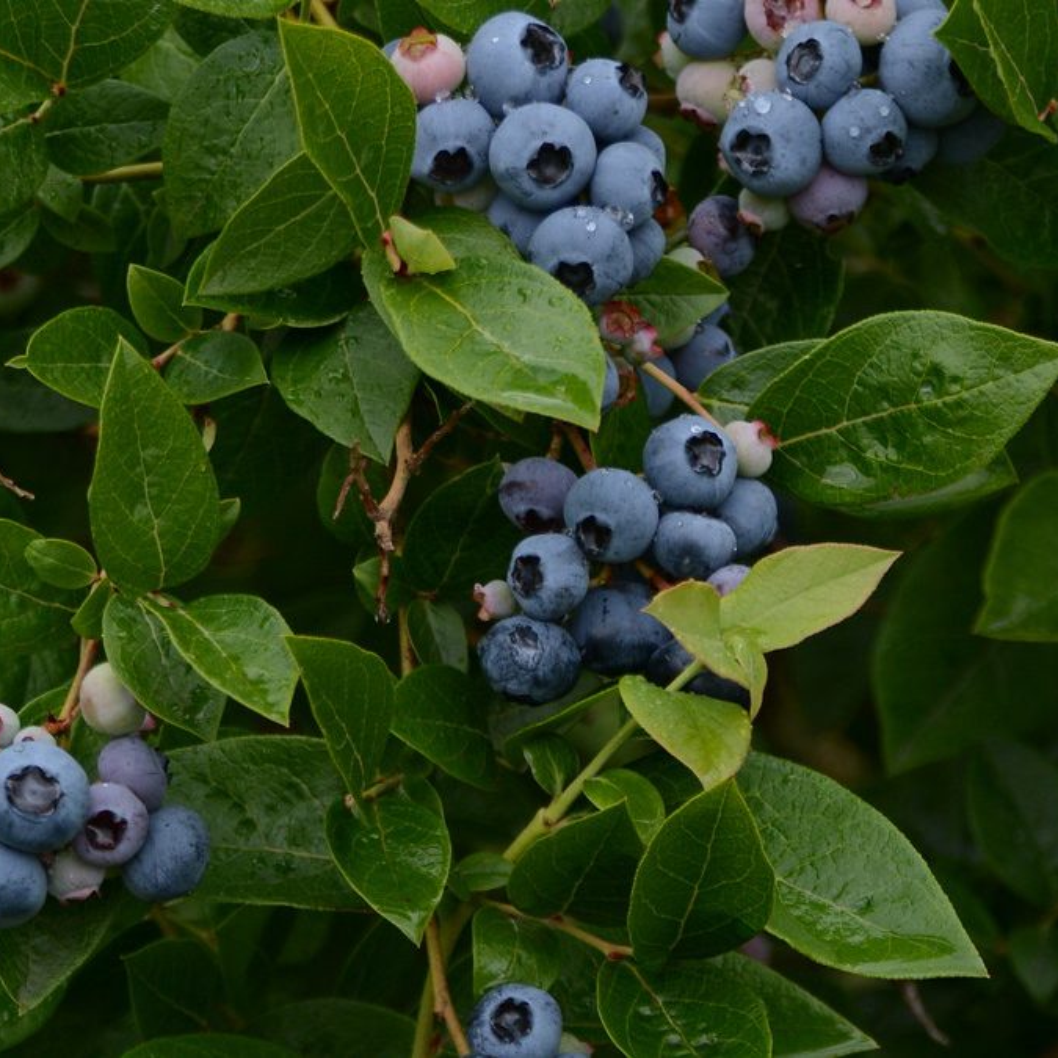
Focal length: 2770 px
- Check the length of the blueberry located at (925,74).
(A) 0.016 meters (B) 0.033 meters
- A
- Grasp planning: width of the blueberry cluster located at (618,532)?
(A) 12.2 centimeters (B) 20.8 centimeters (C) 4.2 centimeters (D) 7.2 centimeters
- C
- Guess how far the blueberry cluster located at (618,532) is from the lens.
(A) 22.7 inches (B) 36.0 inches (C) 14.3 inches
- C
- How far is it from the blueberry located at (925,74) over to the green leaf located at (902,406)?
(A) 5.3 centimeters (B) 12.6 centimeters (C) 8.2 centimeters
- A
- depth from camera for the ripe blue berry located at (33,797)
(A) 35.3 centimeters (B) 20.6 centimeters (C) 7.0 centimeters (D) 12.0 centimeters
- A
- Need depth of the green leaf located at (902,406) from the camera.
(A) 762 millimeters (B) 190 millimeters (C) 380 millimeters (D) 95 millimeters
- C
